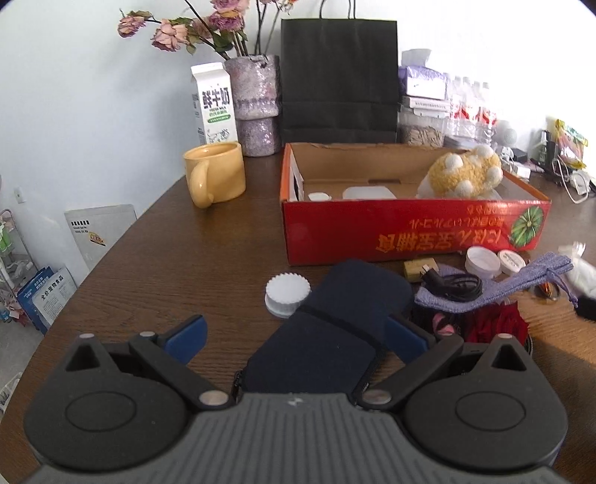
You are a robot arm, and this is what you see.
Q1. Is distance camera to the lilac knitted drawstring bag located at x=521, y=279 smaller than 10 cm?
A1. No

Q2. Is distance camera to the white ridged cap located at x=286, y=292 smaller than 30 cm?
A2. Yes

Q3. Is distance camera to point x=408, y=43 smaller than 100 cm?
A3. Yes

Q4. Is distance camera to the dark navy zip pouch located at x=328, y=331 smaller than 11 cm?
A4. No

